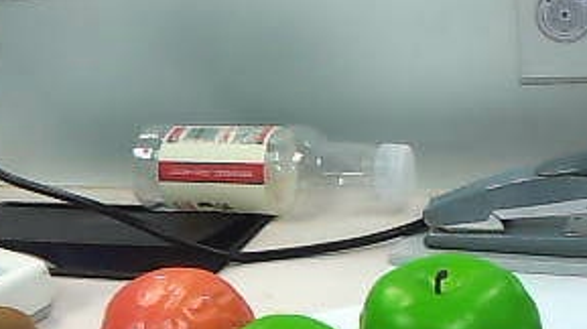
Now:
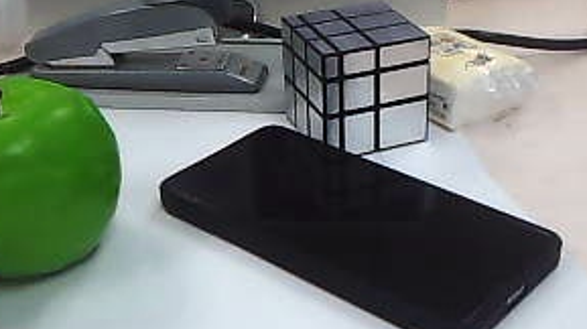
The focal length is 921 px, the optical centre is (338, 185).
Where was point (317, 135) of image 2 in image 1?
out of view
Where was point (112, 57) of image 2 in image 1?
[502, 223]
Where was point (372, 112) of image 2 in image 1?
out of view
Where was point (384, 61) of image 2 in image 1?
out of view
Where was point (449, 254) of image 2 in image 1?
out of view
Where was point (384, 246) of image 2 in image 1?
out of view
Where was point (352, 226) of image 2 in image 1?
out of view
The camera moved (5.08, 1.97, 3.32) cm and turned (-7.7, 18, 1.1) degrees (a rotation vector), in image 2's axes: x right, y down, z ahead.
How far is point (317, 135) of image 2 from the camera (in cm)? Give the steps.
In image 1: out of view, so can't triangulate
Estimated depth ≈ 45.7 cm
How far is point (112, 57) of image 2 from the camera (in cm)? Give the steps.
In image 1: (502, 223)
Lens distortion: small
With the camera's turn undone = (502, 223) rotated by (7.7, -18, -1.1) degrees = (209, 98)
Parallax in x = 209 - 112 = 97 px
Pixels from centre = 209 - 338 = -129 px
Depth = (focal length * move right - pixels from centre * move ahead) / parallax = (921 * 5.08 - (-129) * 3.32) / 97 = (4678.68 - (-428.28)) / 97 = 5106.96 / 97 = 52.6 cm
